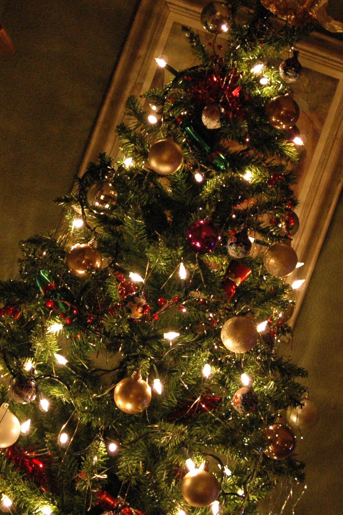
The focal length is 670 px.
How much jaw opening does the red foil decoration located at (234, 278) require?
a: 3.5 cm
b: 2.1 cm
Answer: a
Quick check: width of the mercury glass ornament located at (101, 197)?
a: 5.6 cm
b: 10.4 cm
Answer: a
Estimate the matte gold ornament located at (132, 394)'s real width, not how big it looks in the image.
a: 5.9 cm
b: 4.0 cm
c: 8.7 cm
Answer: a
How much distance separates the camera from the red foil decoration located at (234, 278)?
a: 13.8 cm
b: 28.2 cm
c: 57.6 cm
d: 117.7 cm
Answer: d
